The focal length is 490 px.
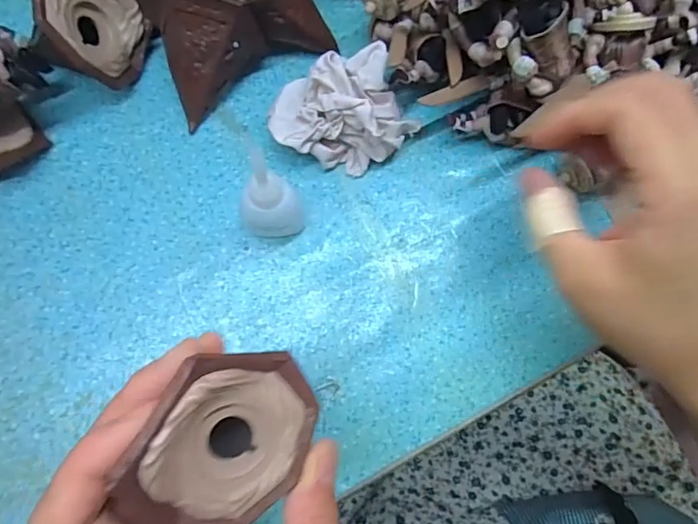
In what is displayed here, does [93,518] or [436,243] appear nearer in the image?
[93,518]

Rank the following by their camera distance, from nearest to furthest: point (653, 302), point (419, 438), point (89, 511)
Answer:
point (89, 511)
point (653, 302)
point (419, 438)

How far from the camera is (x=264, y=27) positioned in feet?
0.926

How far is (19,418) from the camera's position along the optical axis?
0.266 metres

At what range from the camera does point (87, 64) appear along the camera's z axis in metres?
0.268

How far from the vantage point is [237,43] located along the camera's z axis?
278mm

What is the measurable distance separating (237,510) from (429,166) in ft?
0.708

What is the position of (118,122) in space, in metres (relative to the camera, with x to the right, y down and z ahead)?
(-0.141, -0.086, 0.303)

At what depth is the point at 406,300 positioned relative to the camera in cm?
28.5

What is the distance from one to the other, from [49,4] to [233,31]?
0.308ft

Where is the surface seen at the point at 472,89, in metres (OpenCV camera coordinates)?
(0.070, -0.098, 0.279)

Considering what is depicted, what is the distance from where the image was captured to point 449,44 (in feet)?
0.908

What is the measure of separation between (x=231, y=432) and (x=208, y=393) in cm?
2.7

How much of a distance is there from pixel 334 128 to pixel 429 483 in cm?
31.0

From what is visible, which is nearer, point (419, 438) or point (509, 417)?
point (419, 438)

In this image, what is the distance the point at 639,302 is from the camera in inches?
7.32

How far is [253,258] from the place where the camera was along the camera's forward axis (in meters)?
0.287

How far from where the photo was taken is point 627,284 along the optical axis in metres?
0.187

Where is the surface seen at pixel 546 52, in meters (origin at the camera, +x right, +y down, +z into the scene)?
(0.099, -0.104, 0.244)

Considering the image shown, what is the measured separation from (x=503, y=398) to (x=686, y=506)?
0.807 feet

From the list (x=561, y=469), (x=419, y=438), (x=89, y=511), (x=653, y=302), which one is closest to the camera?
(x=89, y=511)

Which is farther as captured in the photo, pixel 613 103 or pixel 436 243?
pixel 436 243

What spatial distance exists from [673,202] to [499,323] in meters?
0.127
